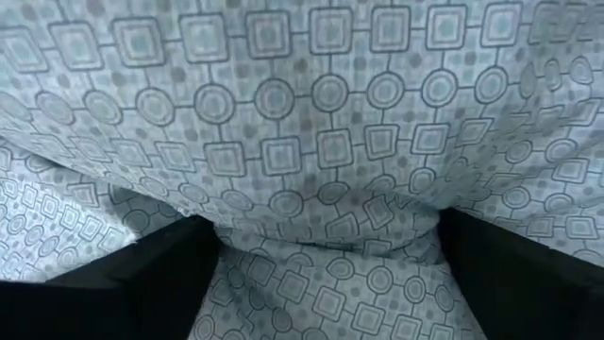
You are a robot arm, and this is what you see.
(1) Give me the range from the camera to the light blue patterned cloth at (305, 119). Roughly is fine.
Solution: Seen from the camera, the light blue patterned cloth lies at a depth of 65 millimetres.
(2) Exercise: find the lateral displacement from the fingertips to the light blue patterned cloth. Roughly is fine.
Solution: The left/right gap between the gripper fingers and the light blue patterned cloth measures 10 millimetres left.
